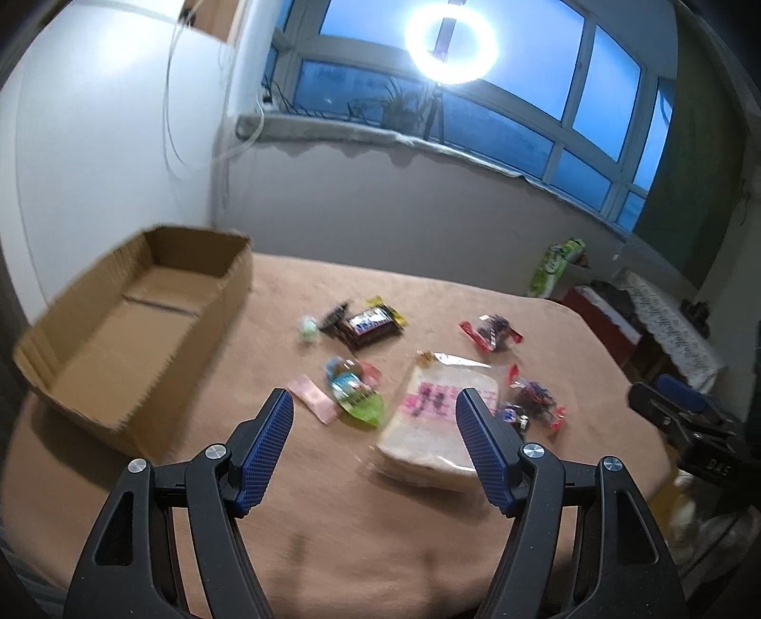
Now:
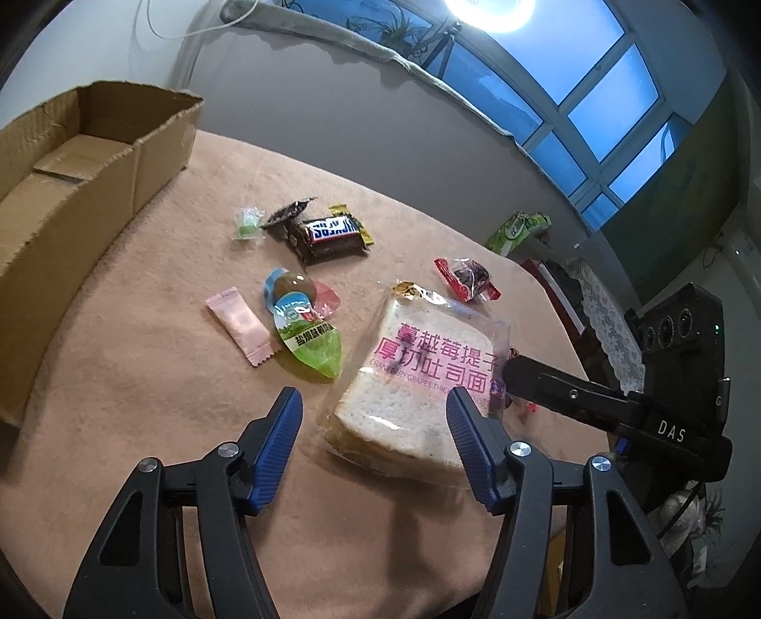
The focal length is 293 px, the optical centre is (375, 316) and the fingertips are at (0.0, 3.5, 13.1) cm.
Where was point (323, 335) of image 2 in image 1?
[369, 398]
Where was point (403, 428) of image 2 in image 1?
[425, 451]
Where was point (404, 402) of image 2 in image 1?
[424, 434]
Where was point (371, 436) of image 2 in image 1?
[401, 457]
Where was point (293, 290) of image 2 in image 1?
[344, 371]
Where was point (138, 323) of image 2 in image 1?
[240, 403]
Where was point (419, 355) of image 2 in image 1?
[434, 402]
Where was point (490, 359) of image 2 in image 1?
[490, 396]
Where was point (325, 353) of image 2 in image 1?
[372, 410]
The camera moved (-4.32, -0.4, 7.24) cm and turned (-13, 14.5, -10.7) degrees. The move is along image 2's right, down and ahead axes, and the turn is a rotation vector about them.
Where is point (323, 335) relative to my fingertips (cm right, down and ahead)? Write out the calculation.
In image 1: (369, 398)
Lens distortion: small
With the camera's turn undone = (369, 398) rotated by (13, -14.5, 10.7) degrees = (285, 322)
Shift in x = 285 - 323 = -38 px
Pixels from centre = 285 - 375 = -90 px
Depth = (focal length * move right - pixels from centre * move ahead) / shift = (293 * (-4.32) - (-90) * 7.24) / (-38) = (-1265.76 - (-651.6)) / (-38) = -614.16 / (-38) = 16.2 cm
Right of the camera = (x - centre x) * depth / focal length = (323 - 375) * 16.2 / 293 = -2.9 cm
Down from the camera = (y - centre y) * depth / focal length = (335 - 316) * 16.2 / 293 = 1.1 cm
From the fingertips = (right, down, depth) - fingertips = (-2.9, 1.1, 16.2) - (0.0, 3.5, 13.1) = (-2.9, -2.4, 3.1) cm
Between the fingers? no
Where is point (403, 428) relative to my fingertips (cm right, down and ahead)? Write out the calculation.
In image 1: (425, 451)
Lens distortion: small
With the camera's turn undone = (425, 451) rotated by (13, -14.5, 10.7) degrees = (331, 376)
Shift in x = 331 - 403 = -72 px
Pixels from centre = 331 - 375 = -44 px
Depth = (focal length * move right - pixels from centre * move ahead) / shift = (293 * (-4.32) - (-44) * 7.24) / (-72) = (-1265.76 - (-318.56)) / (-72) = -947.2 / (-72) = 13.2 cm
Right of the camera ~ 1.3 cm
Down from the camera ~ 5.3 cm
From the fingertips = (right, down, depth) - fingertips = (1.3, 5.3, 13.2) - (0.0, 3.5, 13.1) = (1.3, 1.8, 0.1) cm
Between the fingers? no
